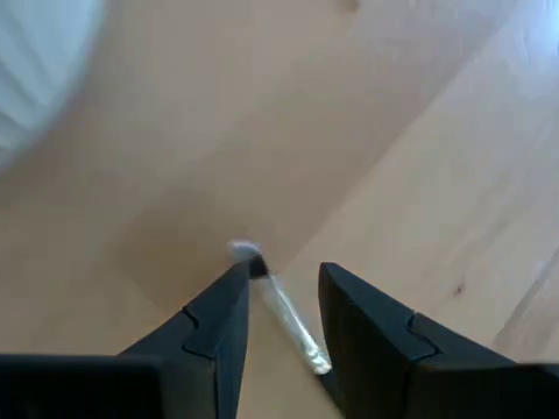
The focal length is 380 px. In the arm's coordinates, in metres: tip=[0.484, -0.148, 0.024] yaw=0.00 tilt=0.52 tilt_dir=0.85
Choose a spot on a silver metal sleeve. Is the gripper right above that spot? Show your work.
Silver metal sleeve: pixel (278, 303)
Spot straight below the gripper: (243, 270)
Error right in the picture ≈ 0.014 m
Error up in the picture ≈ -0.013 m
Picture right, in the arm's axes = (cos(yaw), sin(yaw)) = (cos(0.00), sin(0.00)) = (1.000, 0.000)
Picture up, in the arm's axes = (-sin(yaw), cos(yaw)) = (0.000, 1.000)
Move = error right * picture right + error up * picture up = 0.014 * (1.000, 0.000) + (-0.013) * (0.000, 1.000) = (0.014, -0.013) m
New position = tip + move = (0.484, -0.148) + (0.014, -0.013) = (0.498, -0.161) m
Distance to move = sqrt(0.014^2 + (-0.013)^2) = 0.019 m
Lined up (within 0.02 m)? 0.019 < 0.02, so yes
